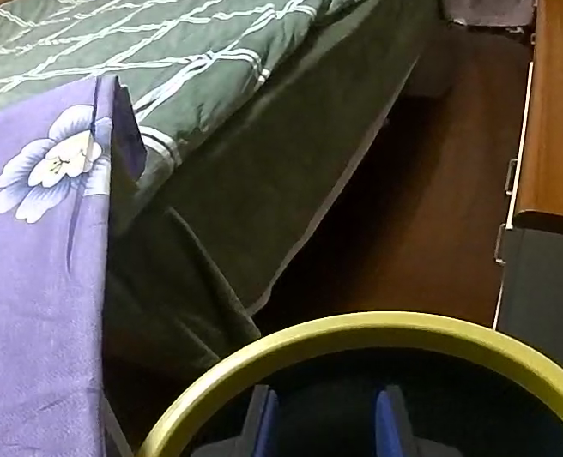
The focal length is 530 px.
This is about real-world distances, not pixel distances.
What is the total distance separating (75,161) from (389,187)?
4.414 ft

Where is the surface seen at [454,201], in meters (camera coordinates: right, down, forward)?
(0.512, -0.084, 1.513)

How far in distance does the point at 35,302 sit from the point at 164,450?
0.105m

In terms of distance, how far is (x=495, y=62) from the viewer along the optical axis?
2258 mm

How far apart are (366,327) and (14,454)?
0.183 metres

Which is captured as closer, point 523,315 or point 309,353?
point 309,353

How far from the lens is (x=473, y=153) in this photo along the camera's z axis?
1705mm

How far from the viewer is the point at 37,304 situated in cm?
25.8

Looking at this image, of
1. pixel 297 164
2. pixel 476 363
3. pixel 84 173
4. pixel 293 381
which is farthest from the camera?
pixel 297 164

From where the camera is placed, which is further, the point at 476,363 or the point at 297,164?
the point at 297,164

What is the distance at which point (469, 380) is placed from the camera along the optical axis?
257 mm

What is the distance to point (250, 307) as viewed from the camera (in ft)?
2.985

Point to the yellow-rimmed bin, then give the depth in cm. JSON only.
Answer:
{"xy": [502, 339], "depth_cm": 24.5}

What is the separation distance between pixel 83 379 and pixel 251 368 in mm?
91

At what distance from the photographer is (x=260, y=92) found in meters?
0.943

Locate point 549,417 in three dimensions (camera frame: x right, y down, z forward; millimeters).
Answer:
(130, 91, 222)

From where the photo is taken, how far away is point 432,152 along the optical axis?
1.741 meters

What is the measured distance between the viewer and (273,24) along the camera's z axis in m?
1.064
